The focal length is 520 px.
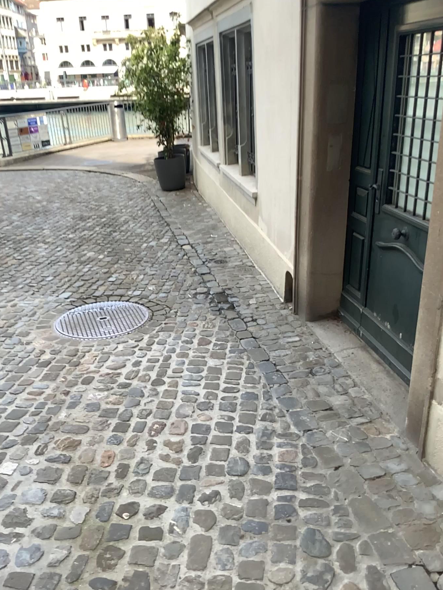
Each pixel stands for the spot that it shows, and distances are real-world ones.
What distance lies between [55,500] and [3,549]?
0.28m

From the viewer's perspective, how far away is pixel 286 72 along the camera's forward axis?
3749mm

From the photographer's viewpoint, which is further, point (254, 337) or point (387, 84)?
point (254, 337)

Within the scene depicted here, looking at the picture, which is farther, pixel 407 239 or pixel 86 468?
pixel 407 239

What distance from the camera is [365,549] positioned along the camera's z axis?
1874 mm

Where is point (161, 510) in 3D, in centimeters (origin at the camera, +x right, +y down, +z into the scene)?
(-24, 86, 208)

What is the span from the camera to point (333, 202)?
3401 millimetres

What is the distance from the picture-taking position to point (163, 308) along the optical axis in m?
4.07

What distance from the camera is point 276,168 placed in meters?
4.22

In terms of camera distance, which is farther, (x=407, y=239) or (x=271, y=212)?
(x=271, y=212)

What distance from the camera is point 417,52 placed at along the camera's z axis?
253 centimetres

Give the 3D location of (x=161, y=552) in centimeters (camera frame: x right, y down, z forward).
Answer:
(-22, 93, 189)

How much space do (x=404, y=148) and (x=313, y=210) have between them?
33.8 inches

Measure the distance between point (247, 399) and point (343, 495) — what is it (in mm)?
831

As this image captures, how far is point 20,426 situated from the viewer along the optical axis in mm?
2637

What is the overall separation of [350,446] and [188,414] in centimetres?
83

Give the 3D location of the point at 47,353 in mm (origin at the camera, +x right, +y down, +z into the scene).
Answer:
(-1145, 382, 3420)

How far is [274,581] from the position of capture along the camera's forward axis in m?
1.76

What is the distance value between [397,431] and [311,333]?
45.2 inches

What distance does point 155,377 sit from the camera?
3.08 meters

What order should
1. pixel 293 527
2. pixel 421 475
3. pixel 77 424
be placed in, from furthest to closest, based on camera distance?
pixel 77 424 → pixel 421 475 → pixel 293 527

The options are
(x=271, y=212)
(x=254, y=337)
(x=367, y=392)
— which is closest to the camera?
(x=367, y=392)

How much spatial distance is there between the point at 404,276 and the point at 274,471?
4.07ft
